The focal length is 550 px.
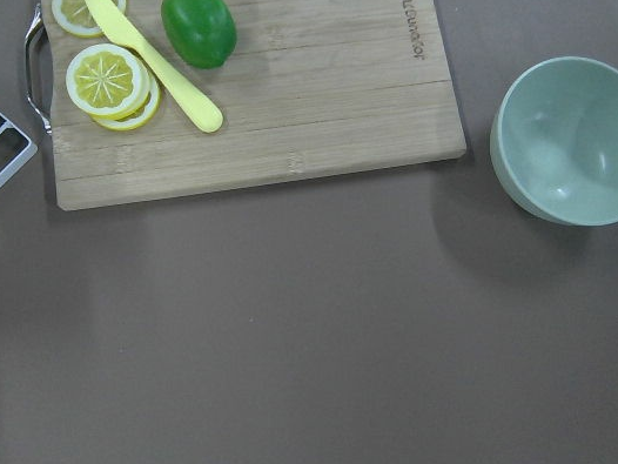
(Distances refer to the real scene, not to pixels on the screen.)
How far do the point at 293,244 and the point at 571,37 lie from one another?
32.3 centimetres

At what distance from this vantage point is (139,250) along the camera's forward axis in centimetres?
42.0

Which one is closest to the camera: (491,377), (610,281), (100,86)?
(100,86)

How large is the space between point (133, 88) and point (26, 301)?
0.588 ft

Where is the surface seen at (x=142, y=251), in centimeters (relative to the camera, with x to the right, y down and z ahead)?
(-12.9, 1.6, 42.0)

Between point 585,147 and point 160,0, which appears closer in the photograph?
point 160,0

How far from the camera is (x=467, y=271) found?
0.451 m

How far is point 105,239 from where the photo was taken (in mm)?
418

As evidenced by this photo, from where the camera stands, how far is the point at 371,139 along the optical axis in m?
0.446

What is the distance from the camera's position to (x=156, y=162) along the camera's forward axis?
419mm

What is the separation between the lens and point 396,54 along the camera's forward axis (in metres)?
0.463

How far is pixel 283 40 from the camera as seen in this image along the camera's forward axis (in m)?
0.453

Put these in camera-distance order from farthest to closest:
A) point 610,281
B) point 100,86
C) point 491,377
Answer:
point 610,281
point 491,377
point 100,86

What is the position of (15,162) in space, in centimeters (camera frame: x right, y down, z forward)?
(-22.6, -5.3, 41.2)

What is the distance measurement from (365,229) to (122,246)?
0.193m

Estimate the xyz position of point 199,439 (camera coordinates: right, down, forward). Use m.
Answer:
(-0.081, 0.153, 0.398)

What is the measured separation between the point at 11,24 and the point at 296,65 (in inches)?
9.33

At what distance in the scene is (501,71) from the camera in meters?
0.492

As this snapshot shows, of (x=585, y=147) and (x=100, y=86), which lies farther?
(x=585, y=147)

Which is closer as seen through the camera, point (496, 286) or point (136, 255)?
point (136, 255)

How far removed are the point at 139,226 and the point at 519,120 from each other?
0.328 meters

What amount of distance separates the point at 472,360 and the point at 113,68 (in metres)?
0.360

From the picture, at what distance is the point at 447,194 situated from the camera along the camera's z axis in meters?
0.462
